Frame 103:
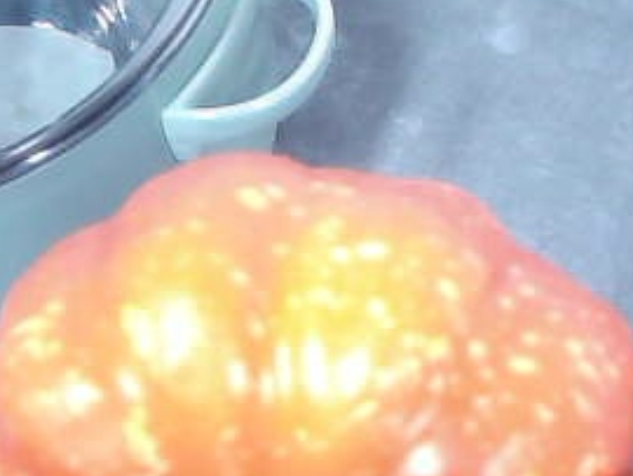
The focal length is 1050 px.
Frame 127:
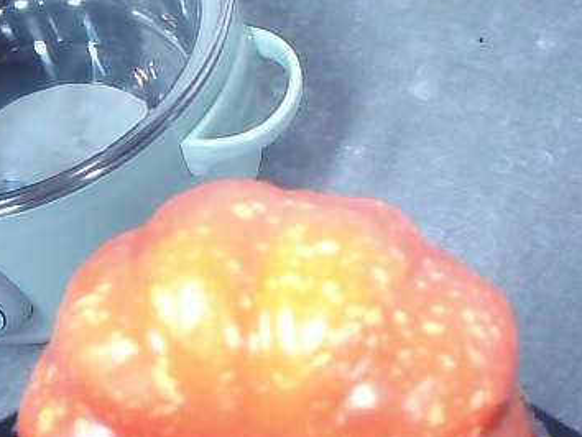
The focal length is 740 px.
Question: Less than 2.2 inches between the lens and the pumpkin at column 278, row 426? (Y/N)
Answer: N

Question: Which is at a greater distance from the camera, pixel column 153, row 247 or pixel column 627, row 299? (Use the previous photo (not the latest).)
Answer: Pixel column 627, row 299

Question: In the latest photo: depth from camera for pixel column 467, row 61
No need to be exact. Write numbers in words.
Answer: Twenty inches

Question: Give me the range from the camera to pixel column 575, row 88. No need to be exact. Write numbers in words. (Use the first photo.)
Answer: Nineteen inches

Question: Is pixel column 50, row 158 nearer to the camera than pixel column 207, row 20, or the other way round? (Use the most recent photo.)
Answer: Pixel column 207, row 20

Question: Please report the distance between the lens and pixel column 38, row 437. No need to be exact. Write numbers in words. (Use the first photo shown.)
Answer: Four inches

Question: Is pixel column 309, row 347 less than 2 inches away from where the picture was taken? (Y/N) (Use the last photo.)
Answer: N

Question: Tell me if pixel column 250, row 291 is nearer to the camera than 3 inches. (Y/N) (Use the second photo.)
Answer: N

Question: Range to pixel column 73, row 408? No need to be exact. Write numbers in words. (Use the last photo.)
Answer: Four inches

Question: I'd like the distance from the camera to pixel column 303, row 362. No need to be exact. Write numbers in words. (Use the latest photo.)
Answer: Three inches

